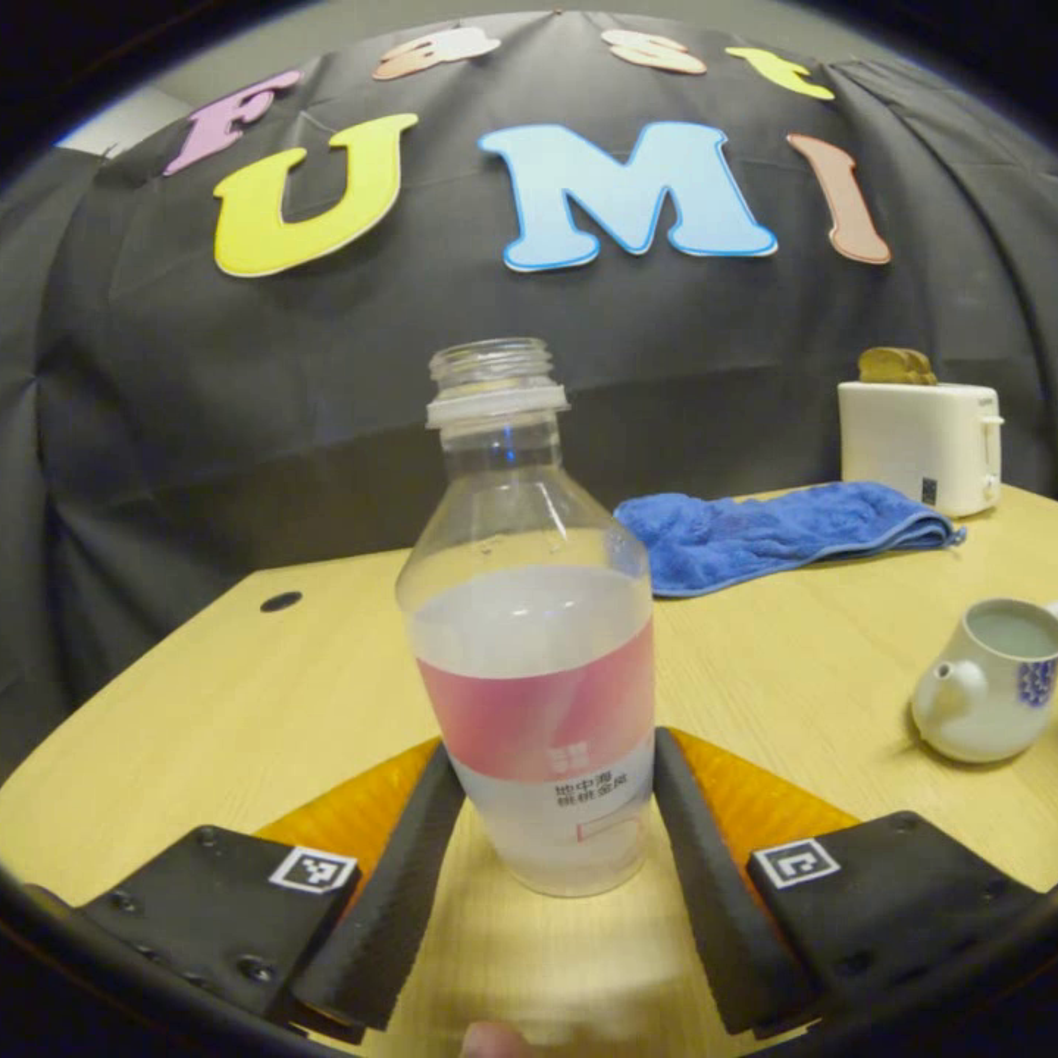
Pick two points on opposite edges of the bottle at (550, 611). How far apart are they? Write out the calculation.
Actual span ≈ 5.6 cm
Edge pixels: (414, 652), (648, 583)
Span in pixels = √((648 - 414)² + (652 - 583)²) = 244 px
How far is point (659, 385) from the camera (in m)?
0.553
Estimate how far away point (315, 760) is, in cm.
23.6
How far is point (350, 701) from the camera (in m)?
0.298
